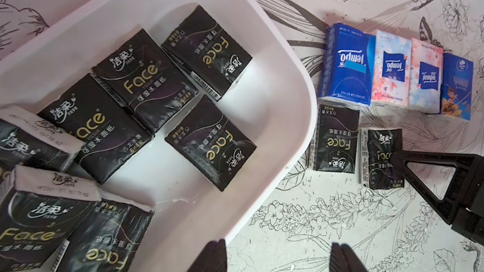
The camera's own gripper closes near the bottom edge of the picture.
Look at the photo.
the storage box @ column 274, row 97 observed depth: 25.4 cm
